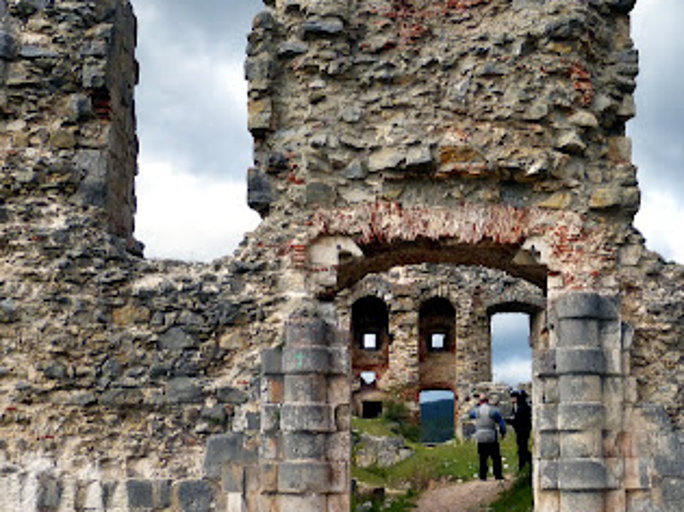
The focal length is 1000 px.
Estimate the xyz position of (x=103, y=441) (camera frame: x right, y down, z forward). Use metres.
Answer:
(-2.24, 1.77, 9.82)

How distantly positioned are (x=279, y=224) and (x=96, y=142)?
2046 mm

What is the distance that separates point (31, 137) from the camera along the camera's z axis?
10498 millimetres

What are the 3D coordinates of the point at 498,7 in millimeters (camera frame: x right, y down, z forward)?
(1664, -2646, 10528)

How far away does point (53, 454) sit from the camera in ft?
32.1

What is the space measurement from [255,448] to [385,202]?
2.73 metres

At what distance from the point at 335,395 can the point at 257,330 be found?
1036 millimetres

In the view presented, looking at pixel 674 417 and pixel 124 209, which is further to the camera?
pixel 124 209

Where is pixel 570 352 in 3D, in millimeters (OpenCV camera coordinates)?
(2199, 935, 9432)

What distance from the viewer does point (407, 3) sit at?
34.9ft

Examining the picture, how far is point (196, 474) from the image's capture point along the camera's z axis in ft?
31.7

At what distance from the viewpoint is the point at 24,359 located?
10.0 meters

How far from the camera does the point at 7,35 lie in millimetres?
10599

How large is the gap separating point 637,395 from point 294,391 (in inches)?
132

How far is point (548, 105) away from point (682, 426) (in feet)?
11.5

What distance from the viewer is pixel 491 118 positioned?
10.2m

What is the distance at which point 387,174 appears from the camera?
10193mm

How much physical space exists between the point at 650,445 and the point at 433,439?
1663cm

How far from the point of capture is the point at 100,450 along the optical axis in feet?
32.1
